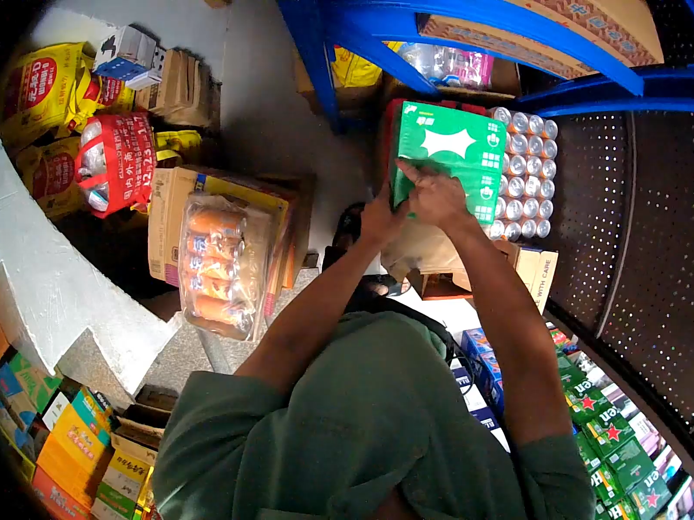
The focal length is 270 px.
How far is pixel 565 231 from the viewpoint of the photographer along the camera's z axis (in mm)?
544

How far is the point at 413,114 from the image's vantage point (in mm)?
431

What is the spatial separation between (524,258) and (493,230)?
0.108 meters

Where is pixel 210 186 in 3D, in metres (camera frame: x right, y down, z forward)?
(-0.332, -0.175, 0.574)

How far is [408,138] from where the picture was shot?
45.5cm

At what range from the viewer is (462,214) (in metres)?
0.364

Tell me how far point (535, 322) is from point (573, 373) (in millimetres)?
1283

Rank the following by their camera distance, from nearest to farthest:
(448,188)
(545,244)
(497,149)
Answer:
(448,188)
(497,149)
(545,244)

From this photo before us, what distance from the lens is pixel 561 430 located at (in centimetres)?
17.4

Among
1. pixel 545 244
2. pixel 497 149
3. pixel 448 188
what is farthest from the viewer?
pixel 545 244

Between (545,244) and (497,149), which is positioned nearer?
(497,149)

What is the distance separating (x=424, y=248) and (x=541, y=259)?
330mm

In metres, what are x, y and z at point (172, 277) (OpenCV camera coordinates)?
(-0.582, 0.057, 0.755)

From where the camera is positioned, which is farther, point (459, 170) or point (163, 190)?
point (163, 190)

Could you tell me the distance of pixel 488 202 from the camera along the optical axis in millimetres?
495

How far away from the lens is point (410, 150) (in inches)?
18.14

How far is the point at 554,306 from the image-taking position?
1.969 ft

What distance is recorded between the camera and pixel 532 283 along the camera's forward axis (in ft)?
1.860

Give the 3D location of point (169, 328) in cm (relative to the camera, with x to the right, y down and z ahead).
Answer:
(-57.8, 21.6, 70.9)

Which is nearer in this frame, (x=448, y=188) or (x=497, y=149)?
(x=448, y=188)

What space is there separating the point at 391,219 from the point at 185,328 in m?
0.802

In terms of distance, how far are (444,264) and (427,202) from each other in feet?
0.689

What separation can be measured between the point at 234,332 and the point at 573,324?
0.920 metres
